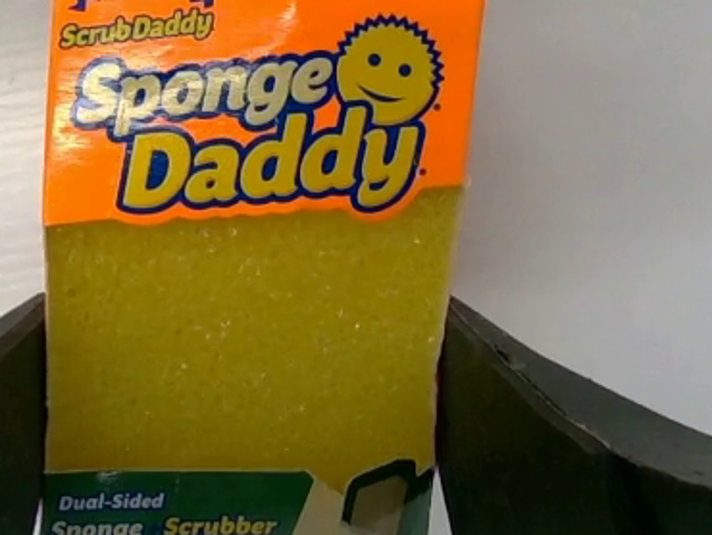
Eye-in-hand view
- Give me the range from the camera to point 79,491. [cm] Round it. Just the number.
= 12
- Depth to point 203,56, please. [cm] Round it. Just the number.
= 11
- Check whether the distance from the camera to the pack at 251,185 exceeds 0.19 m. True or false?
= False
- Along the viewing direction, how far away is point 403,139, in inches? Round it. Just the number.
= 5
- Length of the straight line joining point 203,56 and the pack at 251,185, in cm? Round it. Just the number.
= 2
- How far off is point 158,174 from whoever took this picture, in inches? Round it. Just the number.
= 5
